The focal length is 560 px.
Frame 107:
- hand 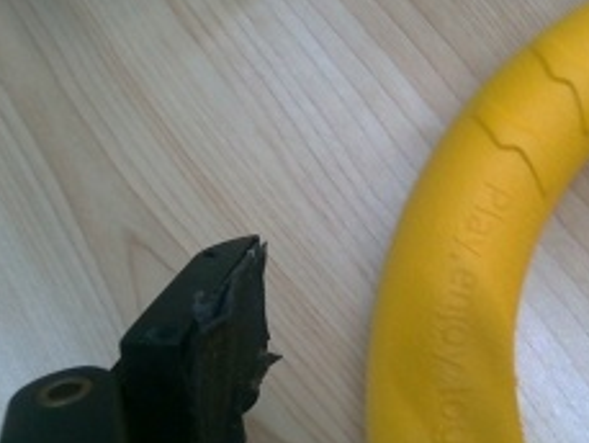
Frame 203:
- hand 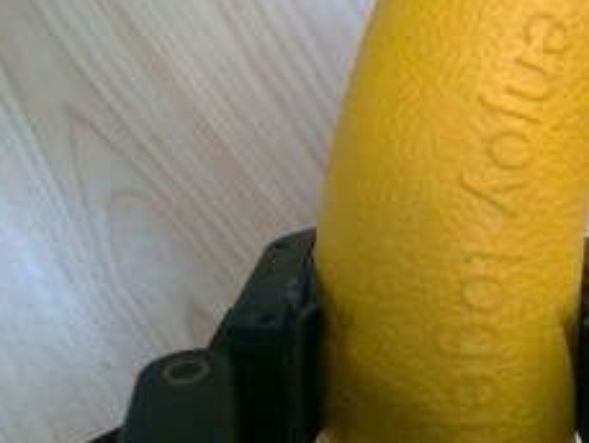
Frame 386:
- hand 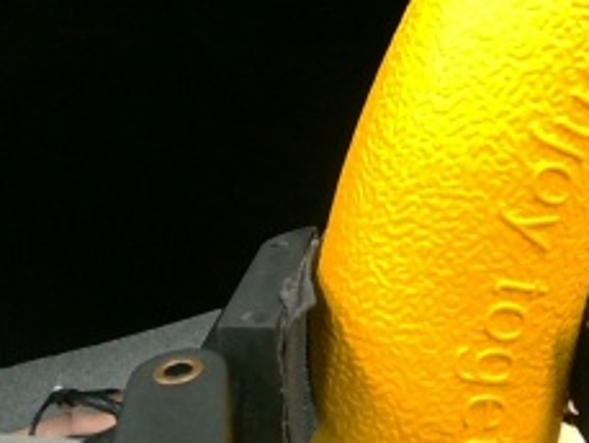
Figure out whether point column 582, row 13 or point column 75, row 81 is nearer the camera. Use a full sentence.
Of the two, point column 75, row 81 and point column 582, row 13, the one nearest the camera is point column 582, row 13.

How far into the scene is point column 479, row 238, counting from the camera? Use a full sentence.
Looking through the camera, point column 479, row 238 is about 7.0 centimetres away.

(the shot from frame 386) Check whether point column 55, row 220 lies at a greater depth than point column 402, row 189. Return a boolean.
true

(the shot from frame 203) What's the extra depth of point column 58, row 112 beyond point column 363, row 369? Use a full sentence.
Measured from the camera, point column 58, row 112 sits behind point column 363, row 369 by 11.4 centimetres.

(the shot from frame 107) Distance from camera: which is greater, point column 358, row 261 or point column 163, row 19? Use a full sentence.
Of point column 358, row 261 and point column 163, row 19, the more remote from the camera is point column 163, row 19.

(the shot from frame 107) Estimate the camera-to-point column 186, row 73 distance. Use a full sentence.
The camera sees point column 186, row 73 at a depth of 21.0 centimetres.

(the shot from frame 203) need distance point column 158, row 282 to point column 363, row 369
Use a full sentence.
The actual distance between point column 158, row 282 and point column 363, row 369 is close to 11.3 centimetres.

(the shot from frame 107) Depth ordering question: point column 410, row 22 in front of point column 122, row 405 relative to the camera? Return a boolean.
false

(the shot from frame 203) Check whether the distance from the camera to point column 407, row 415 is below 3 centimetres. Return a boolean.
false

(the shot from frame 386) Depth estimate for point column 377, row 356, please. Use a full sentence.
Seen from the camera, point column 377, row 356 lies at a depth of 7.8 centimetres.

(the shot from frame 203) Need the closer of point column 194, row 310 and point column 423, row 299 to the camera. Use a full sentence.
Of point column 423, row 299 and point column 194, row 310, the one nearer the lens is point column 423, row 299.

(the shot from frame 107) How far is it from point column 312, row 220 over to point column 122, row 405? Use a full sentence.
The straight-line distance between point column 312, row 220 and point column 122, row 405 is 12.3 centimetres.

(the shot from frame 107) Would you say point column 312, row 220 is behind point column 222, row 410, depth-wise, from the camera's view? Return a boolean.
true

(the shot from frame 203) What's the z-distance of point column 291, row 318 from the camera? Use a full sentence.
From where the picture was taken, point column 291, row 318 is about 7.5 centimetres away.

